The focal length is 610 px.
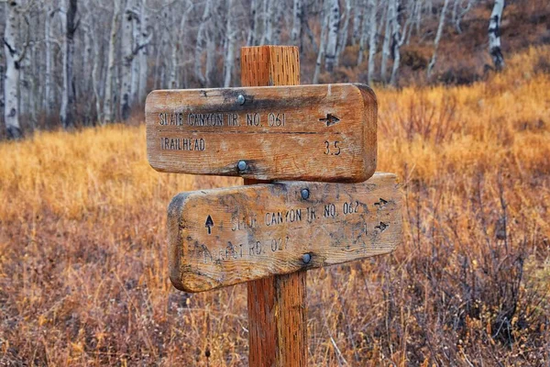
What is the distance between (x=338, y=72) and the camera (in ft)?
79.4

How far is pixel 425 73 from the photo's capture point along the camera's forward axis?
69.3 ft

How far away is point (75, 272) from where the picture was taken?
3.63m

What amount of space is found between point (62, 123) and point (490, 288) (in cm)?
1735

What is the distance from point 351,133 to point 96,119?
68.8ft

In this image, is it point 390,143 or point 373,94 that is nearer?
point 373,94

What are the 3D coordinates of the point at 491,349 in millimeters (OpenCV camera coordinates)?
(934, 713, 2629)

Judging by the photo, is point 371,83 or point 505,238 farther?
point 371,83

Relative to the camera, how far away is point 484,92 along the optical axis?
40.8 ft

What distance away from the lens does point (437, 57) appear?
23.8 meters

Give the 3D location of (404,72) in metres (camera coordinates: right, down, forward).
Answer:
(5.08, -4.36, 23.88)

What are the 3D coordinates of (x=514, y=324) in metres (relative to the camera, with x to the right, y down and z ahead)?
(1.16, 0.68, 2.96)

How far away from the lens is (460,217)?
420cm

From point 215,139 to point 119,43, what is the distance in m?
39.8

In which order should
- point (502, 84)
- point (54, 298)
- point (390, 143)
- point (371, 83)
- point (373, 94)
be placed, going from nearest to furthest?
point (373, 94), point (54, 298), point (390, 143), point (502, 84), point (371, 83)

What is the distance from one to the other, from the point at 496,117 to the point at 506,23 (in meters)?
18.5

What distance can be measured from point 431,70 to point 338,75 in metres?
4.09

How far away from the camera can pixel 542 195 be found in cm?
486

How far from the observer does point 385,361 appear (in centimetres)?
278

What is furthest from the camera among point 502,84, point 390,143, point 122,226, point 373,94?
point 502,84

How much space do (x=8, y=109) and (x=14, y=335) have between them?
10.8 m

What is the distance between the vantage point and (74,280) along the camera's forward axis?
3.64 m

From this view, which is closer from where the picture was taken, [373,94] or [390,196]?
[373,94]
